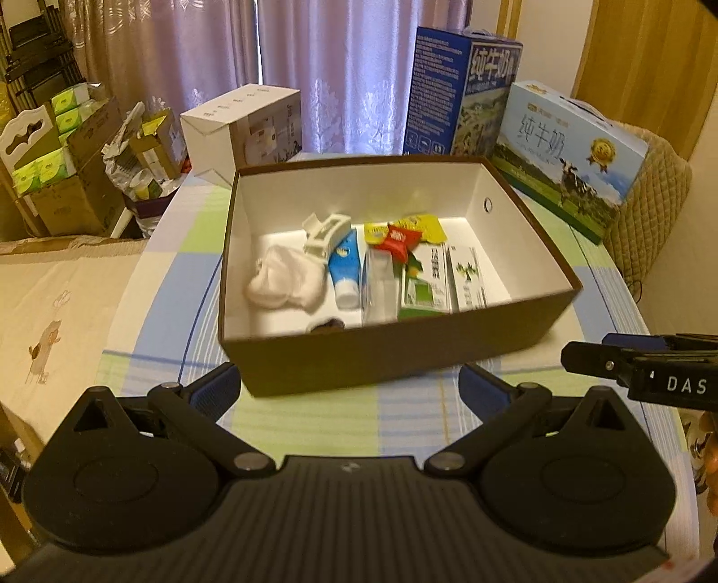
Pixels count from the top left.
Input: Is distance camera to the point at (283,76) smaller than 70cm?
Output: No
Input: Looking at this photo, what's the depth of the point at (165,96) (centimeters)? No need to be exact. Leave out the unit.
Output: 122
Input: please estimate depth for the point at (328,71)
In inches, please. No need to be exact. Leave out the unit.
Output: 48
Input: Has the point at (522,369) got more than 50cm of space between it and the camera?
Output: No
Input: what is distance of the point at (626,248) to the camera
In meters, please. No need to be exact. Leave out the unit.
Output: 0.71
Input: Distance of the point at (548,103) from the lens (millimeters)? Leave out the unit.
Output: 448
